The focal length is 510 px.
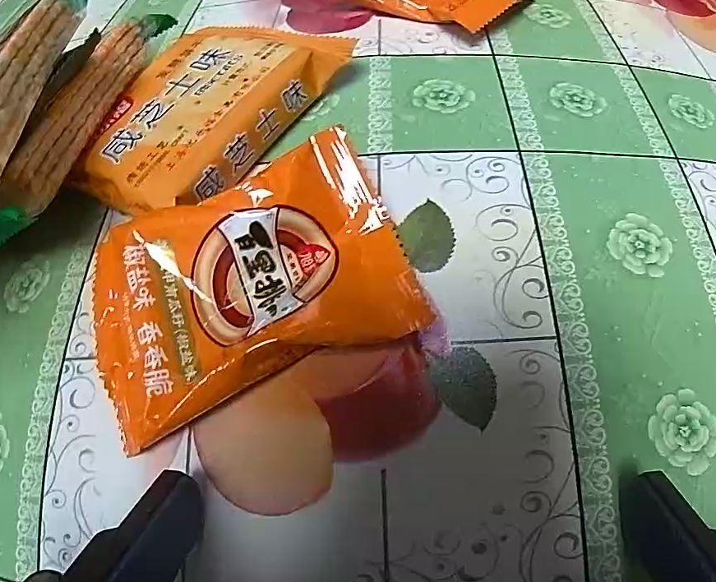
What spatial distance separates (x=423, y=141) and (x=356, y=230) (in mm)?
53

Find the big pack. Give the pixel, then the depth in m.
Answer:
[265, 281], 0.124 m

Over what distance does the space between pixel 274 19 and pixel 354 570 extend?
0.746ft

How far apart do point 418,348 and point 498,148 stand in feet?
0.253

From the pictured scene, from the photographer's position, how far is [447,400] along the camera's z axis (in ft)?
0.392

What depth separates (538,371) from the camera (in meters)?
0.121

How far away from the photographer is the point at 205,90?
0.160 m

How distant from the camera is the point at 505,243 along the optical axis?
0.461 ft

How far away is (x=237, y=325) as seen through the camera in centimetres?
12.0

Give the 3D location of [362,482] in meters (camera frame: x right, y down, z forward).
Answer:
(0.001, 0.044, 0.112)

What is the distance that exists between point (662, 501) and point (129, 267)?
0.138 metres

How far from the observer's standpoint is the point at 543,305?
130 millimetres

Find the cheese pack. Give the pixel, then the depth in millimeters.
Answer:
(216, 113), 153 millimeters

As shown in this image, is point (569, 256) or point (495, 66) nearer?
point (569, 256)

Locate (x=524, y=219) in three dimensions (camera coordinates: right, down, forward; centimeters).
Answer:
(4.9, -2.2, 14.4)

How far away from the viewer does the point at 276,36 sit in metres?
0.176

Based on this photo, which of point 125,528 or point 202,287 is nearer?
point 125,528

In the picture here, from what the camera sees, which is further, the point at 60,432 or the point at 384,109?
the point at 384,109

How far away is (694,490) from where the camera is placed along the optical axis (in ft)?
0.327
